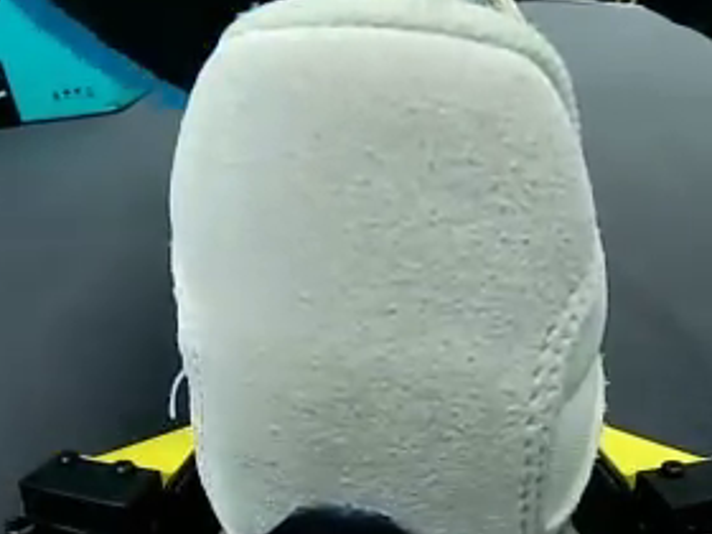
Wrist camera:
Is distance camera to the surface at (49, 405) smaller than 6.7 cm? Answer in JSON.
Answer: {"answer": false}
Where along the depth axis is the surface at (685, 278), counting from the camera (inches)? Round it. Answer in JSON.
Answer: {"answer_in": 8}
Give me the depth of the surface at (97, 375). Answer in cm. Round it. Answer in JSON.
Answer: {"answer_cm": 18}
